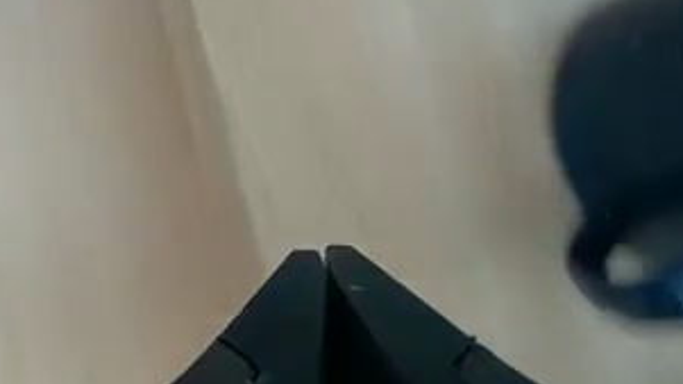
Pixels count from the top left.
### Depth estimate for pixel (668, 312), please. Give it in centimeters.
16.9

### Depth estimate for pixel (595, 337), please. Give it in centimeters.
22.3

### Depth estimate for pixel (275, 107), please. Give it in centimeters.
19.5

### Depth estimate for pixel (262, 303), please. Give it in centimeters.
8.3

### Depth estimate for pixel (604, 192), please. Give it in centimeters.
21.5

